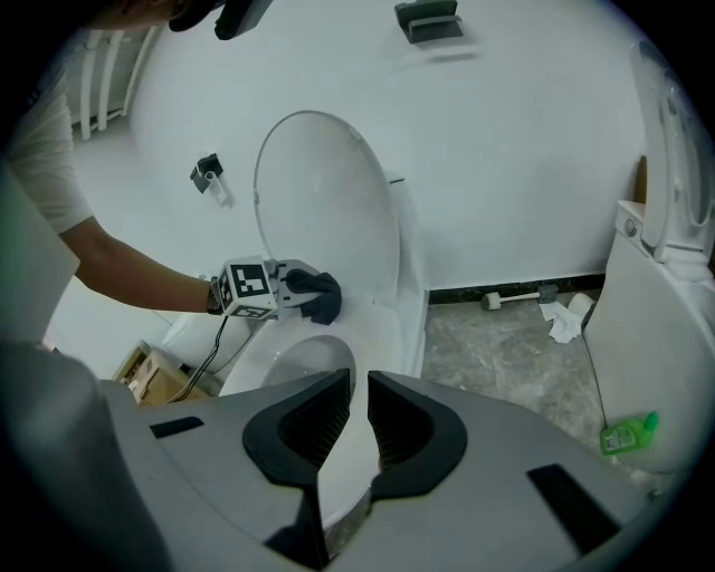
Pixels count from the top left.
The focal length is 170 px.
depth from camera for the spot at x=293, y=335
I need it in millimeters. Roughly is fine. 366 millimeters.
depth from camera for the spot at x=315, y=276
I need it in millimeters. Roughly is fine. 319 millimeters.
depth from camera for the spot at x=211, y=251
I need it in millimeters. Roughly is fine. 1080 millimeters.
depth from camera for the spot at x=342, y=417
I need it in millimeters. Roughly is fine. 91 millimeters.
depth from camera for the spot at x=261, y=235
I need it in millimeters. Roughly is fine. 408 millimeters.
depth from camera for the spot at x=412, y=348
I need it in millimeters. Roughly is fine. 260 millimeters.
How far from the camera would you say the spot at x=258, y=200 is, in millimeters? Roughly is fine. 362 millimeters.
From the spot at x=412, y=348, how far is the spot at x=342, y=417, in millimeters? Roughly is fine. 195 millimeters.
